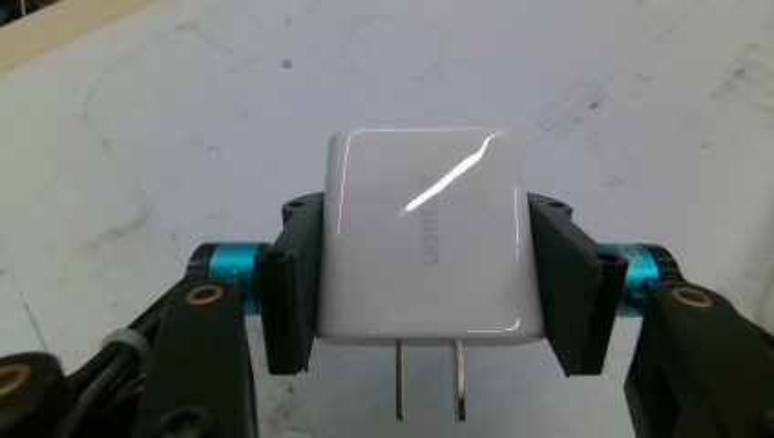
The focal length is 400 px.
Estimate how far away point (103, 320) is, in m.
0.14
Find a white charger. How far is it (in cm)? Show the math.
Pixel: (428, 276)
Endpoints: (322, 273), (535, 273)
Apparent span = 535 - 322 = 213 px
Physical span ≈ 4.6 cm
Depth = focal length · physical span / apparent span = 400 · 4.6 / 213 = 8.6 cm
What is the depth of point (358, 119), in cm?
17.4
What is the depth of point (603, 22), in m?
0.20
